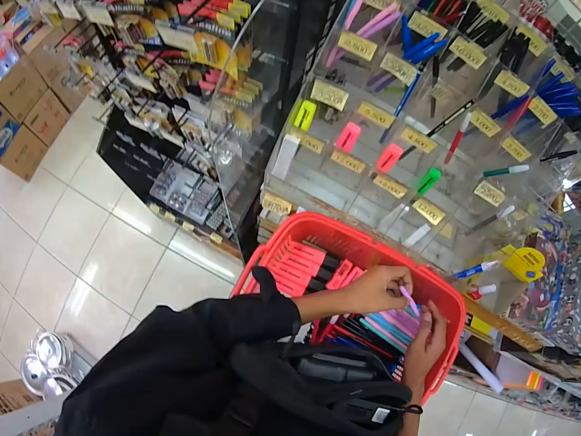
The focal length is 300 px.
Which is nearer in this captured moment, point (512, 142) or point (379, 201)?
point (512, 142)

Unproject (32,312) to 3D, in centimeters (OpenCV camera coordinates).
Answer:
(-142.8, 50.1, 114.5)

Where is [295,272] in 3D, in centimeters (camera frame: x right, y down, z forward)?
(1.0, 10.7, 58.5)

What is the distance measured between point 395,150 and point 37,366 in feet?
5.282

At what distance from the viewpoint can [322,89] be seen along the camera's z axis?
0.402 meters

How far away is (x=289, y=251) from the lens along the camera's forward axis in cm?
59.5

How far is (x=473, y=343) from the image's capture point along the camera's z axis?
1072 millimetres

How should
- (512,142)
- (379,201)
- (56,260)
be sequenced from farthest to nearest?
(56,260), (379,201), (512,142)

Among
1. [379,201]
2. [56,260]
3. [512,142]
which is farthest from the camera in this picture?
[56,260]

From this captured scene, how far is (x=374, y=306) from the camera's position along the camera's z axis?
0.428 meters

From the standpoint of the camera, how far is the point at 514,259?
45.3 cm

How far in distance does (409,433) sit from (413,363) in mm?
125

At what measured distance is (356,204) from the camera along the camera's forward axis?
21.34 inches

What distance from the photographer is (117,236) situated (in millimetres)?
1338

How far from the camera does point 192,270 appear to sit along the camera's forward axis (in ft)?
4.480

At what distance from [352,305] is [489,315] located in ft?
1.130

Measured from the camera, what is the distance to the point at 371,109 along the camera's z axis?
39.9cm

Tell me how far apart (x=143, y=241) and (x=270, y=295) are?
1168 millimetres

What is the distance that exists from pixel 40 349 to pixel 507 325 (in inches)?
66.72

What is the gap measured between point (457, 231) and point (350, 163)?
26.4 cm

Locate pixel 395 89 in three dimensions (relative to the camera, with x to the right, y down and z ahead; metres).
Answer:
(0.166, -0.206, 0.429)

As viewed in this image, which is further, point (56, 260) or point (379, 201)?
point (56, 260)
